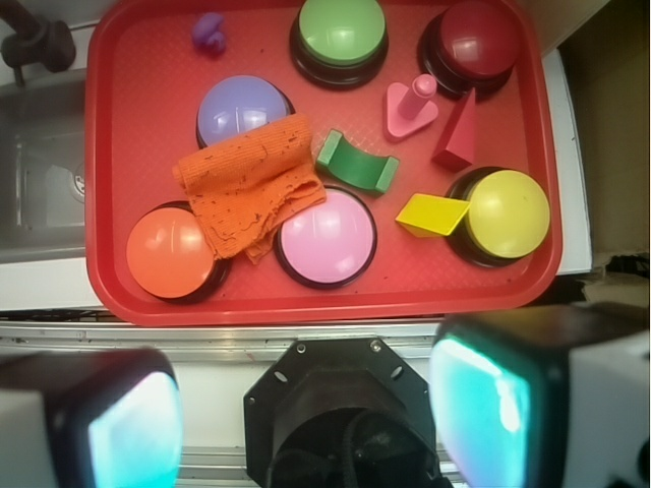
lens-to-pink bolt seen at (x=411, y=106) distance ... 261 millimetres
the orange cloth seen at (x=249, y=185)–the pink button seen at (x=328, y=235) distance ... 73 millimetres
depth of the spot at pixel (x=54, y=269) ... 285 millimetres
